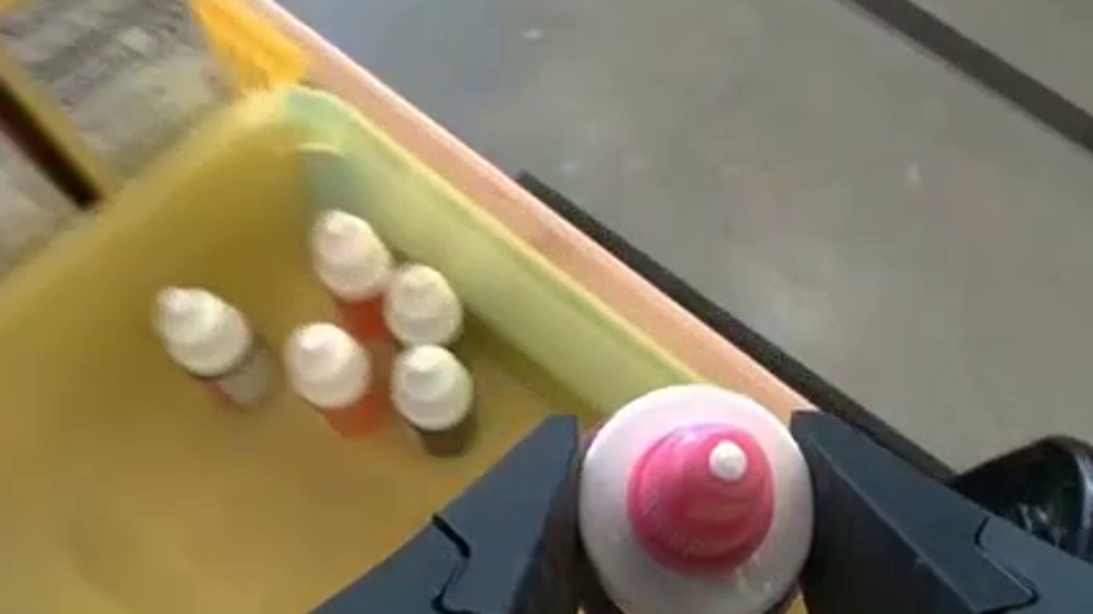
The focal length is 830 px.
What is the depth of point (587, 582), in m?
0.093
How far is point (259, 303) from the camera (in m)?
0.231
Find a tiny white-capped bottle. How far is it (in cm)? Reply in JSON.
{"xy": [418, 305], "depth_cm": 19.4}
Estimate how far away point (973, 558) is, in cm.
6.8
